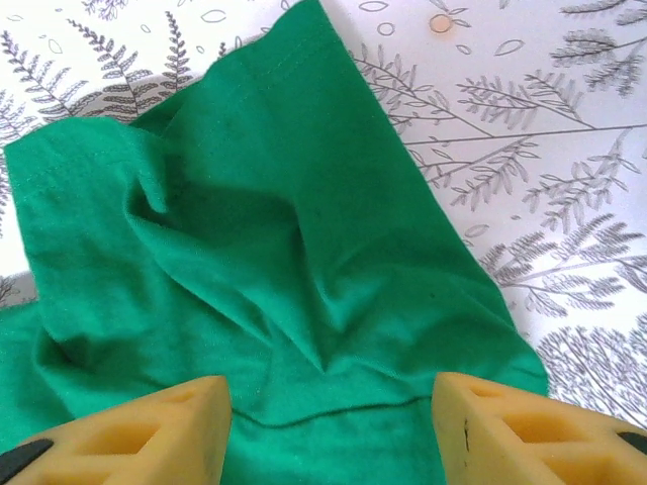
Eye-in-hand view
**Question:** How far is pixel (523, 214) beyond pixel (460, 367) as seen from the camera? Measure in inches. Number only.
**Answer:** 0.8

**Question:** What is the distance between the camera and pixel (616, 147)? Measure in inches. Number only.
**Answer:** 6.2

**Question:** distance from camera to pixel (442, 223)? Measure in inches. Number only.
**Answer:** 5.9

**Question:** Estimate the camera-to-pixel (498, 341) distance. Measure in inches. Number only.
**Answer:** 5.4

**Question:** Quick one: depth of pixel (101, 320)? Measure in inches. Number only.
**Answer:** 5.6

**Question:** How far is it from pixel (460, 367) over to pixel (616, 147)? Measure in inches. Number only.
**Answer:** 4.3

